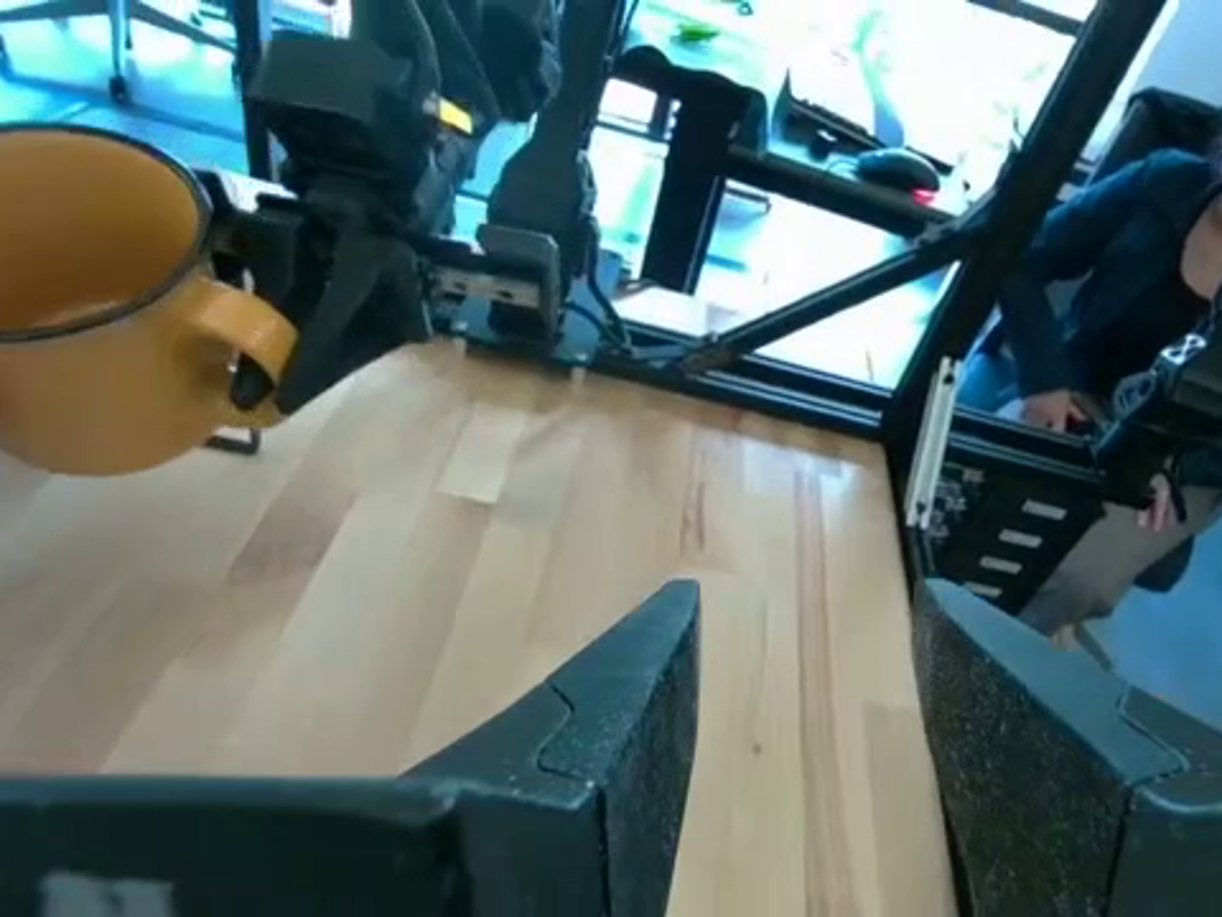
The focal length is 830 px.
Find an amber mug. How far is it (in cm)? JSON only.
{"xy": [85, 334], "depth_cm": 27.4}
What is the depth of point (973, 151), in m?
1.312
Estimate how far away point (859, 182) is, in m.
1.151
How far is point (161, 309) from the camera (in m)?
0.289
